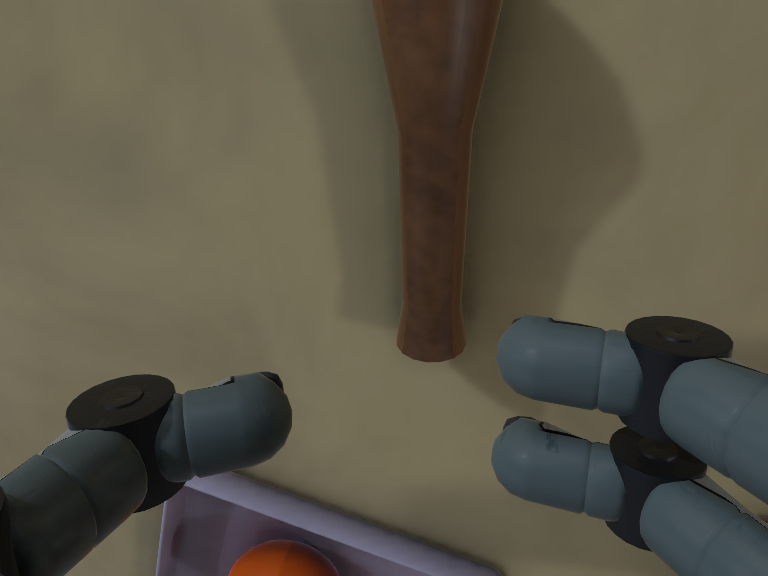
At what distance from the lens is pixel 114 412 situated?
97 millimetres

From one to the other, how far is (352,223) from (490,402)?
0.355ft

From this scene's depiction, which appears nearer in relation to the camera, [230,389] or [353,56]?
[230,389]

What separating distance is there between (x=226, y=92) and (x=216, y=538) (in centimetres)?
27.5

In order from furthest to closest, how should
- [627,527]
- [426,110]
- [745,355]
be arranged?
[745,355]
[426,110]
[627,527]

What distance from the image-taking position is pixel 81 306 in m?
0.289

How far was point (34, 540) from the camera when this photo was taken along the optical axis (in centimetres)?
7.8

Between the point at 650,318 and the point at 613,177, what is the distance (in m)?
0.124

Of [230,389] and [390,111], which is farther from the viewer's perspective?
[390,111]

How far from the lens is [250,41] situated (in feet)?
0.690

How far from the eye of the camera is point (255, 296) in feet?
0.868

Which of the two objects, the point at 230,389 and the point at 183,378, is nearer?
the point at 230,389

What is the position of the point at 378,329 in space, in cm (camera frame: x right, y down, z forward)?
(-0.3, 1.9, 26.0)

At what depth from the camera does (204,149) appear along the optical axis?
0.769 ft

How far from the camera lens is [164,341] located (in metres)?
0.289

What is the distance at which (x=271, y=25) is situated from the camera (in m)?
0.206

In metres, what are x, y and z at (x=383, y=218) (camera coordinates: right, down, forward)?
(0.000, -0.029, 0.233)

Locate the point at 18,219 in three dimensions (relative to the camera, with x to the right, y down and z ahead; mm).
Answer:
(-176, -33, 270)

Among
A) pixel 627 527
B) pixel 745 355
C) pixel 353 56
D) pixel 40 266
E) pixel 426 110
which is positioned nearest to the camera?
pixel 627 527

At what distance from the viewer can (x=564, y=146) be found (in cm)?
20.6

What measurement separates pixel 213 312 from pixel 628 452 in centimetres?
21.6

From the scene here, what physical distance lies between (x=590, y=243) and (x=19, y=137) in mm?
250

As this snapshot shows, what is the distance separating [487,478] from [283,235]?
0.532 ft
